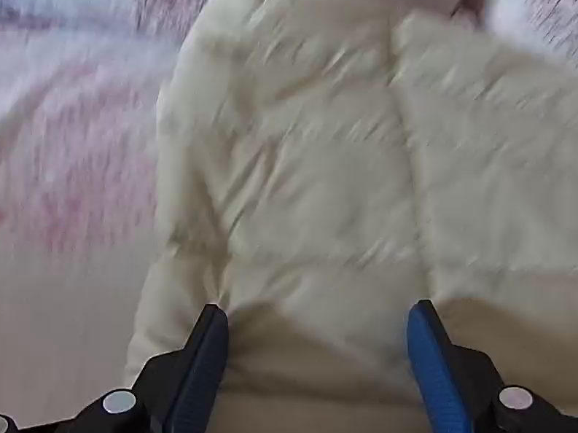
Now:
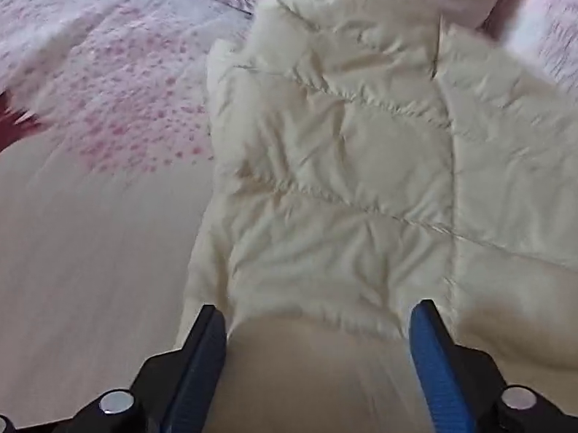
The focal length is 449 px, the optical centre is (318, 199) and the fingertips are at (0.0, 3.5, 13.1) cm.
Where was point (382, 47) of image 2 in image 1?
[323, 61]
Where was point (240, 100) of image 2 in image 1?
[164, 162]
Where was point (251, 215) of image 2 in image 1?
[193, 279]
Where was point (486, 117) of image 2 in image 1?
[456, 115]
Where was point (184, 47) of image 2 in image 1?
[137, 98]
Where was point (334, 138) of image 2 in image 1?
[265, 187]
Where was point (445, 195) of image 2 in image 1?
[409, 224]
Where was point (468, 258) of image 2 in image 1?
[449, 288]
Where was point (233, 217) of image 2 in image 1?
[175, 282]
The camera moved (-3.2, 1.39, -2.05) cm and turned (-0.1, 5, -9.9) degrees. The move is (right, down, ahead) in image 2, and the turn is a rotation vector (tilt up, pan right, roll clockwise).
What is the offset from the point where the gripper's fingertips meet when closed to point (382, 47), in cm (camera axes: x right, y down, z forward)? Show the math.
In image 1: (323, 61)
Lens distortion: small
Corrected for the turn = (323, 61) rotated by (0.1, -5, 9.9) degrees = (308, 60)
Disparity in x = 308 − 382 = -74 px
Pixels from centre = 308 − 318 = -10 px
Depth = (focal length × move right − pixels from centre × move ahead) ÷ disparity = (449 × (-3.2) − (-10) × (-2.05)) ÷ (-74) = (-1436.8 − 20.5) ÷ (-74) = -1457.3 ÷ (-74) = 19.7 cm
Right of the camera ≈ 2.9 cm
Down from the camera ≈ -7.0 cm
Offset = (right, down, depth) − fingertips = (2.9, -7.0, 19.7) − (0.0, 3.5, 13.1) = (2.9, -10.5, 6.6) cm
Between the fingers? no
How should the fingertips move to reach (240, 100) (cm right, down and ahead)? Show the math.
In image 1: (164, 162)
Lens distortion: small
Corrected for the turn = (164, 162) rotated by (0.1, -5, 9.9) degrees = (128, 130)
Disparity in x = 128 − 240 = -112 px
Pixels from centre = 128 − 318 = -190 px
Depth = (focal length × move right − pixels from centre × move ahead) ÷ disparity = (449 × (-3.2) − (-190) × (-2.05)) ÷ (-112) = (-1436.8 − 389.5) ÷ (-112) = -1826.3 ÷ (-112) = 16.3 cm
Right of the camera = (x − centre x) × depth ÷ focal length = (240 − 318) × 16.3 ÷ 449 = -2.8 cm
Down from the camera = (y − centre y) × depth ÷ focal length = (100 − 199) × 16.3 ÷ 449 = -3.6 cm
Offset = (right, down, depth) − fingertips = (-2.8, -3.6, 16.3) − (0.0, 3.5, 13.1) = (-2.8, -7.1, 3.2) cm
Between the fingers? no
